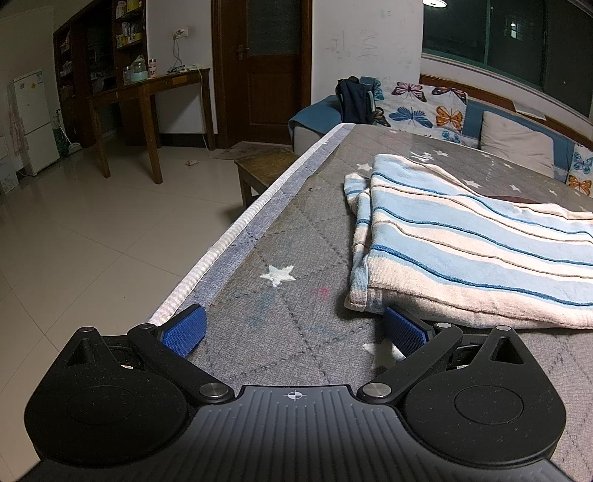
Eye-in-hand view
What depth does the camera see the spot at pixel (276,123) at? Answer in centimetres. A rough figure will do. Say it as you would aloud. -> Two hundred thirty-two centimetres.
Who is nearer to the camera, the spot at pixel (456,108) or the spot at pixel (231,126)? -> The spot at pixel (456,108).
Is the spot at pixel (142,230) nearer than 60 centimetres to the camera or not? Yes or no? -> No.
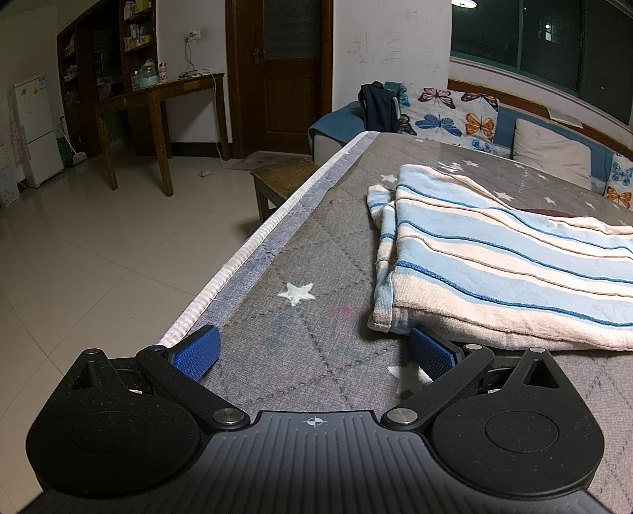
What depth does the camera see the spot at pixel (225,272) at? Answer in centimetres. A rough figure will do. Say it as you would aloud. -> Twenty-one centimetres.
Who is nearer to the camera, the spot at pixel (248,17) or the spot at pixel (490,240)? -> The spot at pixel (490,240).
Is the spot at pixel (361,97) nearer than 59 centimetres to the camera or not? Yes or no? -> No.
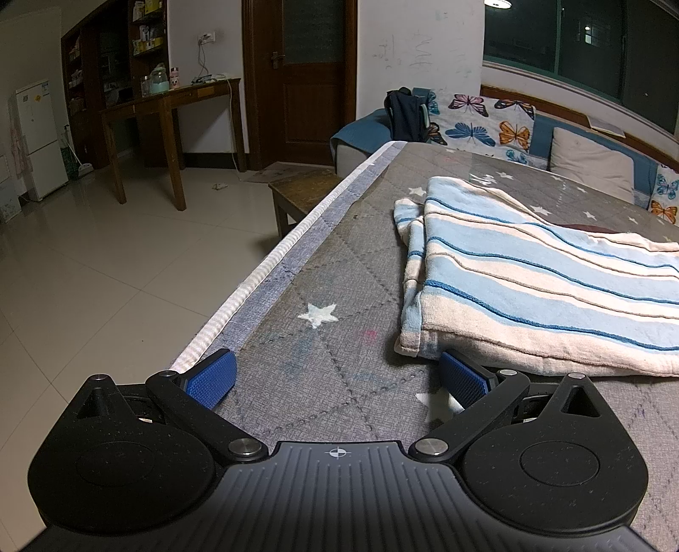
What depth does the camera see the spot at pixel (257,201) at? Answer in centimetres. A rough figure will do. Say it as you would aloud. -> One hundred ninety centimetres.
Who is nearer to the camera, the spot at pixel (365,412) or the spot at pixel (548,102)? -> The spot at pixel (365,412).
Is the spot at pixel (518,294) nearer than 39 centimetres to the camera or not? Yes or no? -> Yes.
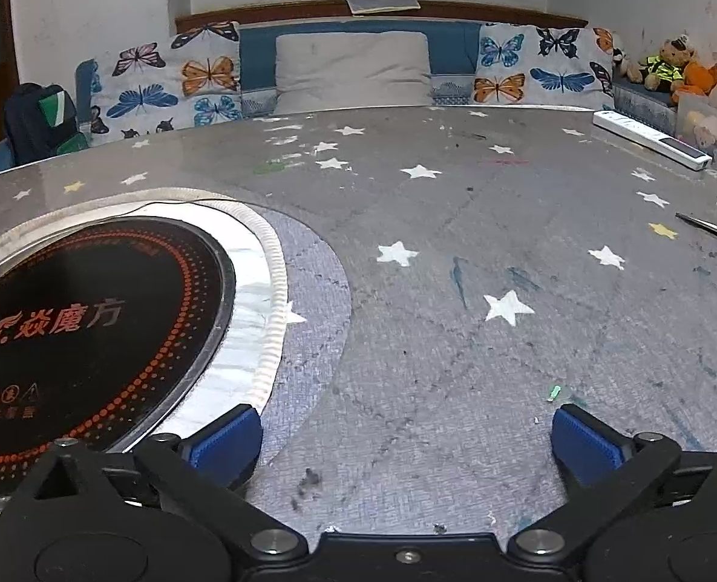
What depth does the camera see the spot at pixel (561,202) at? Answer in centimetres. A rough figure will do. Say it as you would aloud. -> Thirty centimetres.
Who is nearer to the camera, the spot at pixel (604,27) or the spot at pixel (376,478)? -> The spot at pixel (376,478).
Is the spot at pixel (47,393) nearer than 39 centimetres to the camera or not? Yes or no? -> Yes.
